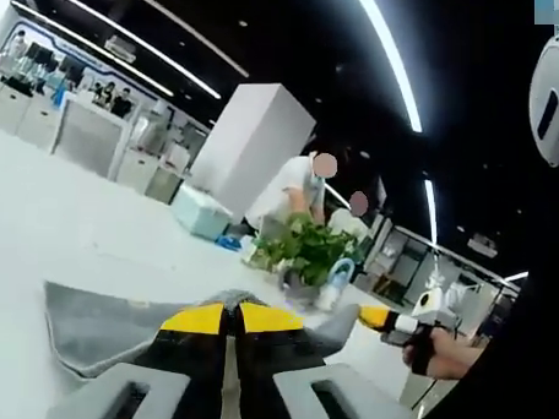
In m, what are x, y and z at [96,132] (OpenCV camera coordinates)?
(-0.818, -0.336, 0.919)

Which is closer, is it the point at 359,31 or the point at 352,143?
the point at 359,31

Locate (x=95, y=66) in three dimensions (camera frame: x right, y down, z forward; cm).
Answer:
(-426.6, -334.0, 427.4)

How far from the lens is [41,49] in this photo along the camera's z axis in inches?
105.29

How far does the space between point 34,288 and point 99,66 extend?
664.4cm

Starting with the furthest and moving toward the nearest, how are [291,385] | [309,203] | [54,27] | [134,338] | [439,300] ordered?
[54,27] > [309,203] > [439,300] > [134,338] > [291,385]

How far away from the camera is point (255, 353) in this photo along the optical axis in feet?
0.237

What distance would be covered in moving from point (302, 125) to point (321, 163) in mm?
2298

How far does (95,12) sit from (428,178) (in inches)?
259.16

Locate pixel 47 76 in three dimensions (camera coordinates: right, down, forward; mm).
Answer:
(-4503, -2566, 3037)

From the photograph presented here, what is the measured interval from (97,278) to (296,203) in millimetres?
1416

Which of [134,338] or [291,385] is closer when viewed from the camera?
[291,385]

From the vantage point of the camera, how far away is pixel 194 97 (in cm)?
545.8

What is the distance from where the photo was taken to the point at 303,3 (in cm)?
193.9

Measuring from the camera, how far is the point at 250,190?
3702mm

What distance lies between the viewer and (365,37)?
6.725 feet

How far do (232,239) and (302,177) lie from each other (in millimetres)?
862

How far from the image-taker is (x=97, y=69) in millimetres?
4340

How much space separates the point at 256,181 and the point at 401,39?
2678mm

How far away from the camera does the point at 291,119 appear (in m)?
3.743

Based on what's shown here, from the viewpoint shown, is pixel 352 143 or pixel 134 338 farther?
pixel 352 143

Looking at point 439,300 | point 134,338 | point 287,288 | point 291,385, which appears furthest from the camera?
point 287,288

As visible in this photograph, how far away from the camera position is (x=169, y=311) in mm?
400
